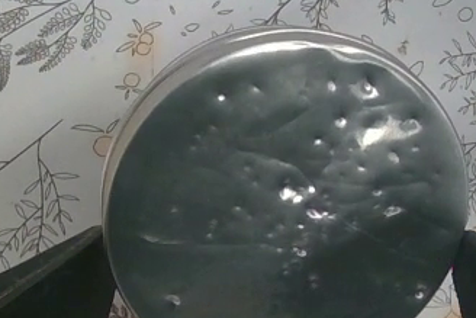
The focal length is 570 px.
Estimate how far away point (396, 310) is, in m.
0.14
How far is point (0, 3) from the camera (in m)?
0.21
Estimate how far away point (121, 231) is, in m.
0.13
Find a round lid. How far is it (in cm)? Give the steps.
Location: (286, 190)
Edge pixels: (103, 202), (466, 202)
Size in pixels = 466 - 103 = 363 px
Physical size: about 8.5 cm
Distance from the camera = focal length * physical size / size in pixels = 570 * 8.5 / 363 = 13.3 cm
